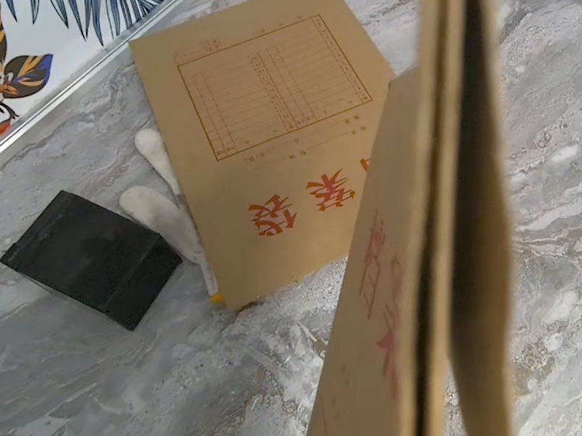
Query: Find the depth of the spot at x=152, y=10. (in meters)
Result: Approximately 0.636 m.
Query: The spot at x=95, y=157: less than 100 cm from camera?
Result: Yep.
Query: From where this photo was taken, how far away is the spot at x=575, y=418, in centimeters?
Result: Approximately 32.9 cm.
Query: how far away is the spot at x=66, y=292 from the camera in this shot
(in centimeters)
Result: Approximately 42.5 cm.
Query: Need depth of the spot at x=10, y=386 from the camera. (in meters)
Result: Approximately 0.442 m.
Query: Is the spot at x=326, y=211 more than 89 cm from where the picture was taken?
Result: Nope.
